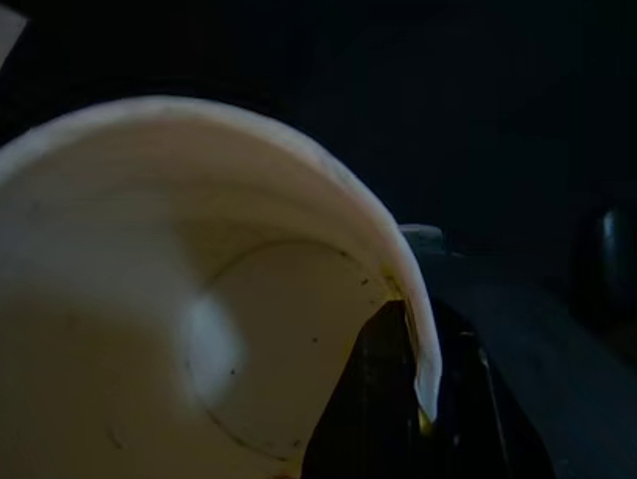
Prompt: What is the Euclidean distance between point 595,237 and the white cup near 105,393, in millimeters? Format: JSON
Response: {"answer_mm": 570}

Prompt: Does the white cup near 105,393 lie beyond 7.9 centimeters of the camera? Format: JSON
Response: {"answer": true}

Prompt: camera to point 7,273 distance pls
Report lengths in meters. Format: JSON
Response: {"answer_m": 0.095}

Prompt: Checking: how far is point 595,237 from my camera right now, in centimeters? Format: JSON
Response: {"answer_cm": 60.4}

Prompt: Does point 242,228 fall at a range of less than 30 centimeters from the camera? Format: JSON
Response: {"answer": true}

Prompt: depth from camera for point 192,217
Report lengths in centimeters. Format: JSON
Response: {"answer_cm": 12.8}

